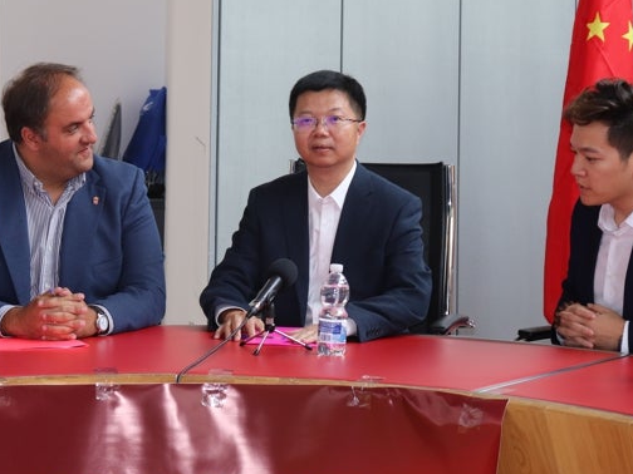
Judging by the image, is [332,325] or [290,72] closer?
[332,325]

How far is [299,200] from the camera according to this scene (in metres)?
3.02

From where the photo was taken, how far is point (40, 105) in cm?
284

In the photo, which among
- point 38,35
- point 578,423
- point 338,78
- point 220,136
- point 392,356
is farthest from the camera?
point 38,35

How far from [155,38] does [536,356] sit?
4306mm

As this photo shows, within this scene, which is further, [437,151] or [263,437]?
[437,151]

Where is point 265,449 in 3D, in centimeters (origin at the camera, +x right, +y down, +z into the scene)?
(-9, 39, 206)

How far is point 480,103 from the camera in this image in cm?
460

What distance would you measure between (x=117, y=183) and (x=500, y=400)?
137 cm

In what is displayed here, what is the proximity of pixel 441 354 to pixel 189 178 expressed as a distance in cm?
211

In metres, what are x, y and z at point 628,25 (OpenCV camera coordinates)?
(1.15, -0.78, 4.07)

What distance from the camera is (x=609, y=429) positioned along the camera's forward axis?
188 cm

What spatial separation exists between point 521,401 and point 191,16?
2727mm

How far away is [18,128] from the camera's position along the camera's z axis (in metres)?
2.88

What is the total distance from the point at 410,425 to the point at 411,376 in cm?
17

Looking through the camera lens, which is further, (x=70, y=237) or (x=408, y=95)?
(x=408, y=95)

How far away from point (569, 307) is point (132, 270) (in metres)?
1.12

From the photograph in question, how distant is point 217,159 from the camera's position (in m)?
4.35

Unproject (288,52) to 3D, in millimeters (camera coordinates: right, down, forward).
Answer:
(-110, -726, 4368)

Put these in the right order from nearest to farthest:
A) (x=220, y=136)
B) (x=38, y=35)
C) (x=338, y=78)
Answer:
(x=338, y=78) → (x=220, y=136) → (x=38, y=35)

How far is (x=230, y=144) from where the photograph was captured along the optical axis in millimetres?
4350

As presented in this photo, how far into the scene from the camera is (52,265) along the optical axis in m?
2.89

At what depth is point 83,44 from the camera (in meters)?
6.12
